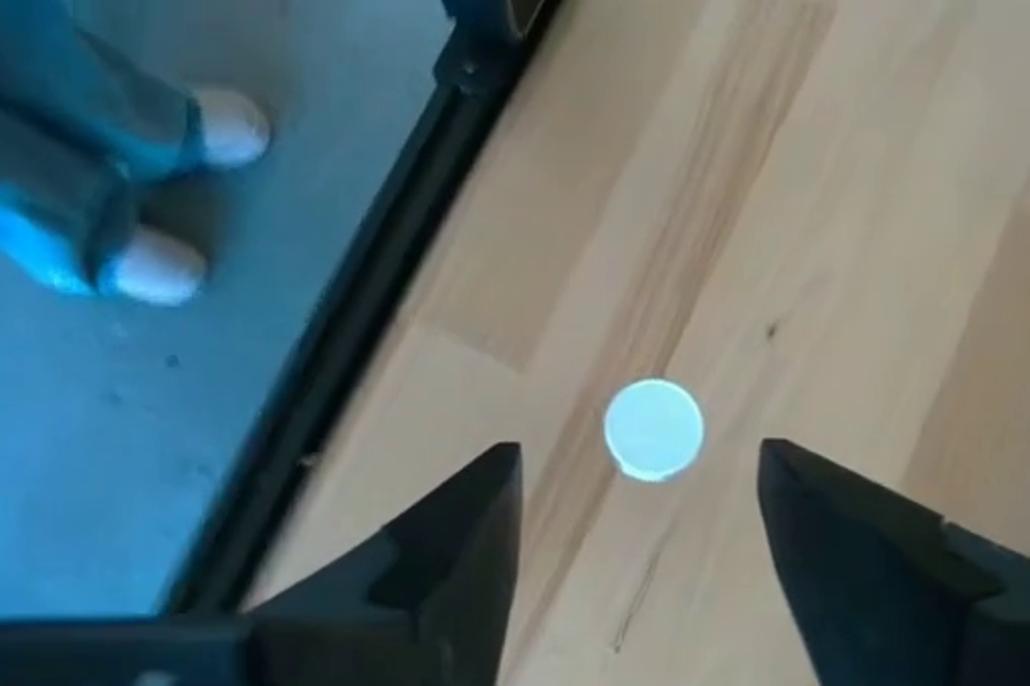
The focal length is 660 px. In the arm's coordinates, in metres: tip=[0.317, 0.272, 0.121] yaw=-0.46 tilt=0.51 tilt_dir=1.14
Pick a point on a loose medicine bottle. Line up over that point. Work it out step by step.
Loose medicine bottle: at (651, 428)
Where the gripper would land: (630, 467)
Error right in the picture: about 0.006 m
Error up in the picture: about 0.010 m
Picture right, in the arm's axes = (cos(yaw), sin(yaw)) = (cos(-0.46), sin(-0.46)) = (0.896, -0.444)
Picture up, in the arm's axes = (-sin(yaw), cos(yaw)) = (0.444, 0.896)
Move = error right * picture right + error up * picture up = 0.006 * (0.896, -0.444) + 0.010 * (0.444, 0.896) = (0.010, 0.006) m
Target = tip + move = (0.317, 0.272) + (0.010, 0.006) = (0.327, 0.278) m
Length of the move = sqrt(0.010^2 + 0.006^2) = 0.012 m
Lined up before the move (within 0.02 m)? 0.012 < 0.02, so yes
